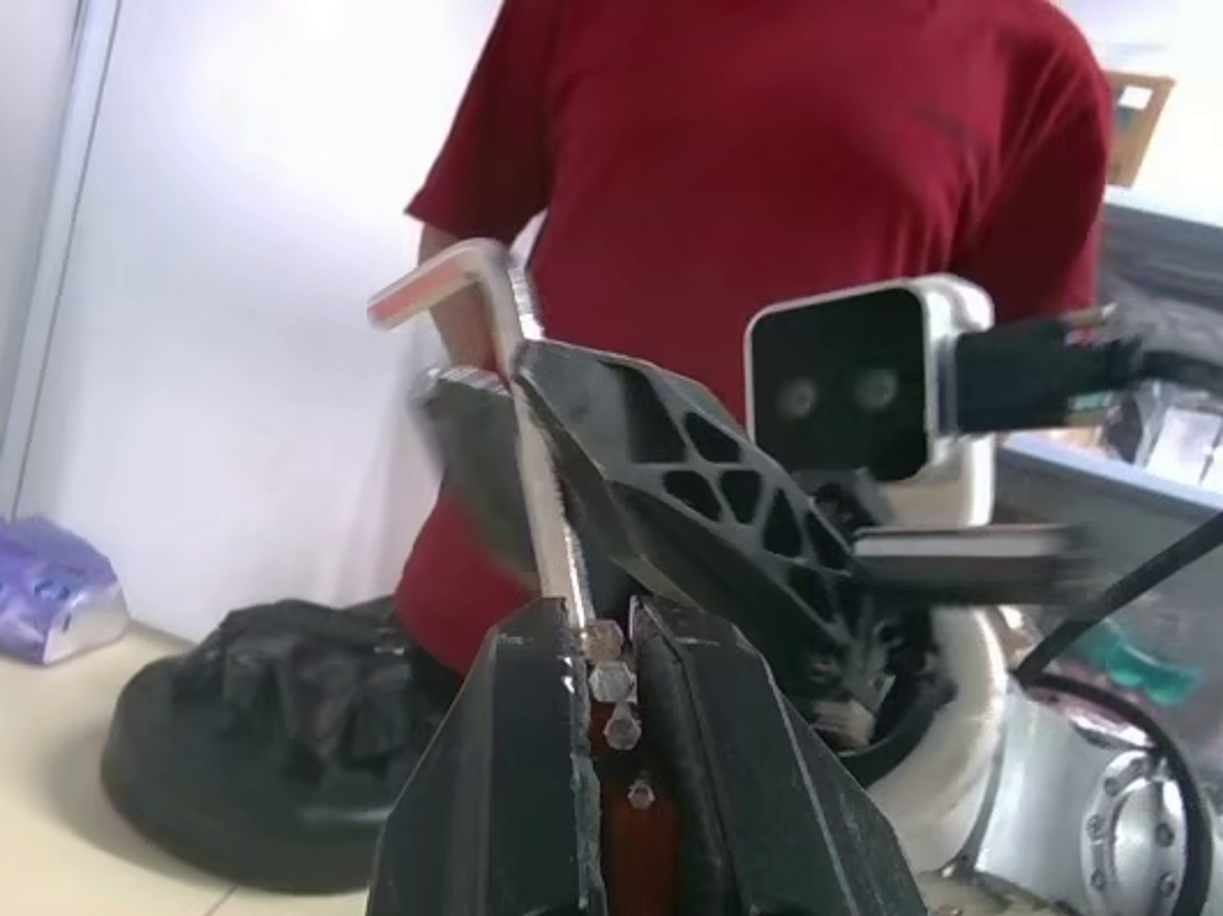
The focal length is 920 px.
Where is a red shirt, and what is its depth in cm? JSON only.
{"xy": [769, 183], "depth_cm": 57.3}
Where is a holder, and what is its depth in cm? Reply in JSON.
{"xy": [638, 859], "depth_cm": 7.1}
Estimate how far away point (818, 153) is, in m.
0.567
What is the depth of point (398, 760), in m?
0.497
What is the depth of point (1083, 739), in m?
0.202
